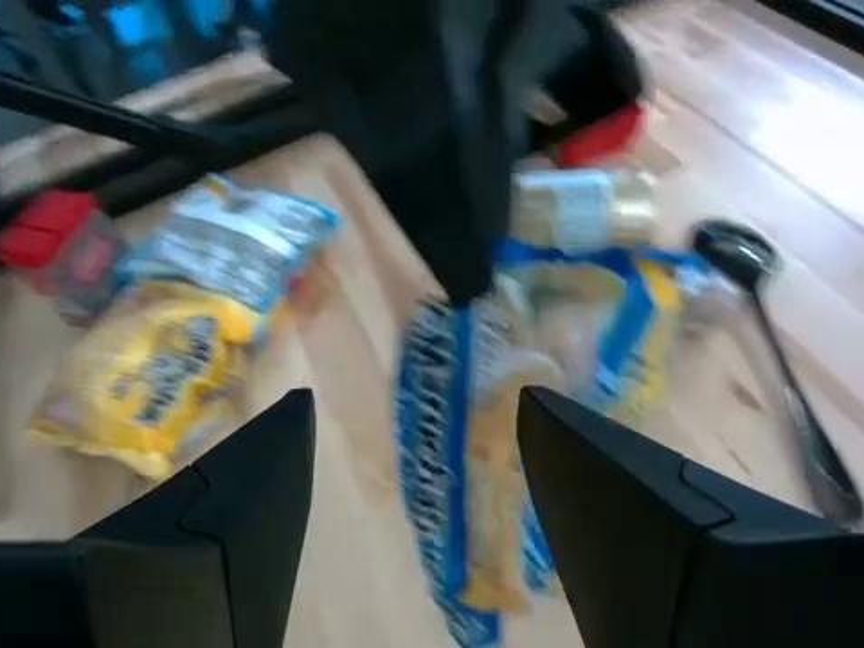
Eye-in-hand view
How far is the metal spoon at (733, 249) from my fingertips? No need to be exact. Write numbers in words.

thirty-four centimetres

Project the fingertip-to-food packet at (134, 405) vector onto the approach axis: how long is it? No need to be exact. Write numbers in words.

twenty centimetres

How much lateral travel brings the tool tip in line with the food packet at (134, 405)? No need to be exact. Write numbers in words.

left: fifteen centimetres

